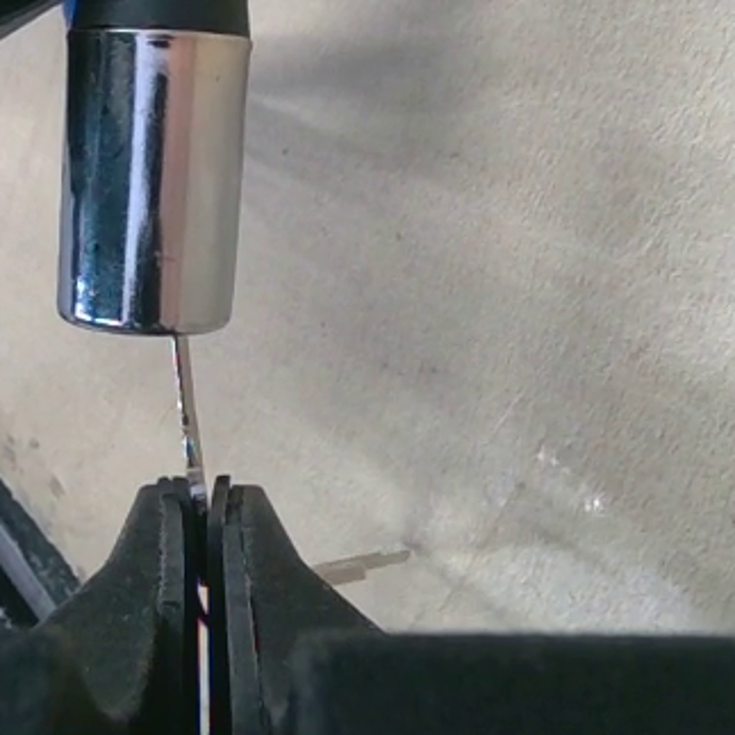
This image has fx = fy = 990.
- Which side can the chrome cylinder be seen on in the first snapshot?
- Left
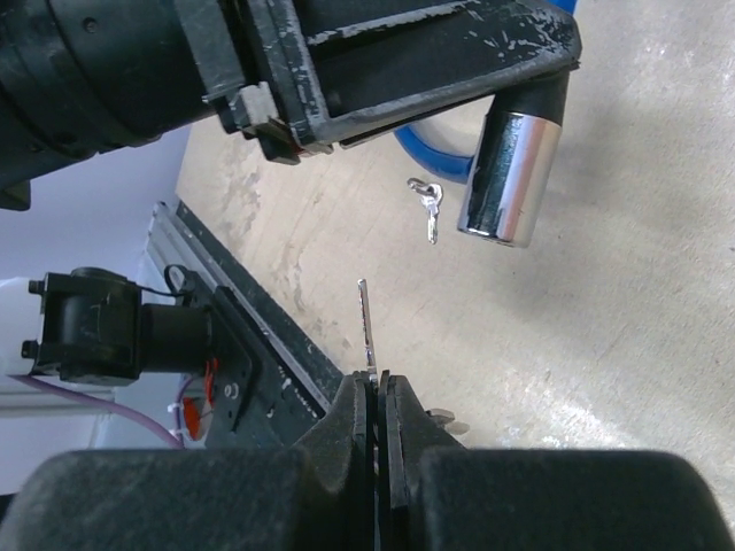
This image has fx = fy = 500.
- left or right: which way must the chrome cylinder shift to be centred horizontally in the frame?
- Left
